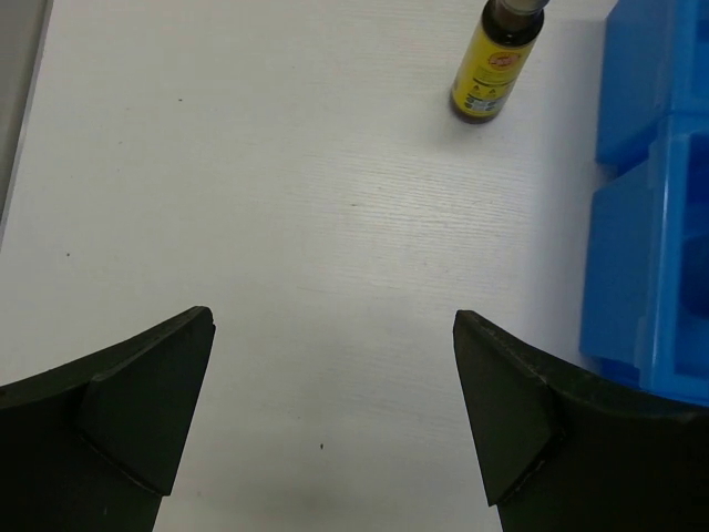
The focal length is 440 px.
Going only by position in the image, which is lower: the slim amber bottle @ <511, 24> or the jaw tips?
the jaw tips

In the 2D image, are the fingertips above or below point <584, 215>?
below

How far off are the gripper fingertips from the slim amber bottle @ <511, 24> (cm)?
20.9

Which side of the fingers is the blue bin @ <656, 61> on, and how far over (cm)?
19.6 to the right

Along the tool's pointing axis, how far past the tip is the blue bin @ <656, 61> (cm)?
18.9

